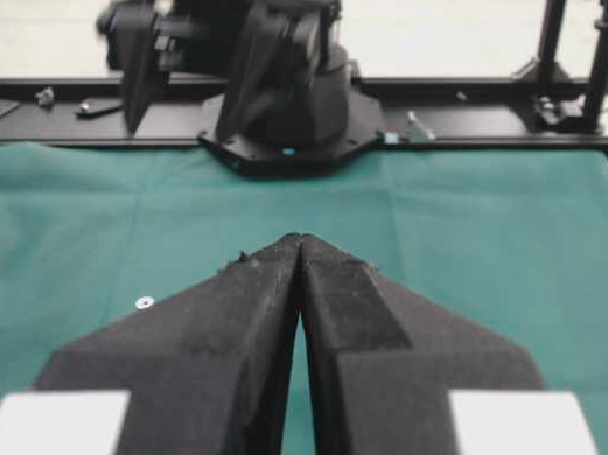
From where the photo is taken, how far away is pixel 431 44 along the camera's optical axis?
2.713m

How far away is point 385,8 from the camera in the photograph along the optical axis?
2957 millimetres

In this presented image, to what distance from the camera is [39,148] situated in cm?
66.4

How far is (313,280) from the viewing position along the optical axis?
9.2 centimetres

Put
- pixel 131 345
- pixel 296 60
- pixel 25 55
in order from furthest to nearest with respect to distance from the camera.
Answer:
pixel 25 55 > pixel 296 60 > pixel 131 345

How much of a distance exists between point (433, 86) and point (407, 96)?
3.2cm

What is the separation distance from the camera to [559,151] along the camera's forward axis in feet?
2.332

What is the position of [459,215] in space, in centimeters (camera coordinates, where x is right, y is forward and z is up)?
(12.8, 61.6, 1.0)

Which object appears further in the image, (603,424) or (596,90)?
(596,90)

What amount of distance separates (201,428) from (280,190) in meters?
0.586

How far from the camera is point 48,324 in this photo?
50.0 cm

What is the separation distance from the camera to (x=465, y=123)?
29.78 inches

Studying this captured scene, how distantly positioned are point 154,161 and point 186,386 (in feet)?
2.046

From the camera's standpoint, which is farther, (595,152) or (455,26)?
(455,26)

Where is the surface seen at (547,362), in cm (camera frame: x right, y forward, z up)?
(16.2, 49.7, -9.0)

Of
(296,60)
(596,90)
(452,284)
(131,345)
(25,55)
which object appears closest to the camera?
(131,345)

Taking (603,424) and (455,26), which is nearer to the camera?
(603,424)

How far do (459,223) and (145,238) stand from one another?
25.2 cm

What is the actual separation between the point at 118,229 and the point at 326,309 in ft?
1.729

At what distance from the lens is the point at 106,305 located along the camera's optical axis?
1.692 feet

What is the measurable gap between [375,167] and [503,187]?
11.3cm

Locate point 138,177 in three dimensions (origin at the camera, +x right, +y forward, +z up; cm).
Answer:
(-14.4, 64.3, 4.3)

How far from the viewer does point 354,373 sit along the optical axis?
0.059 meters
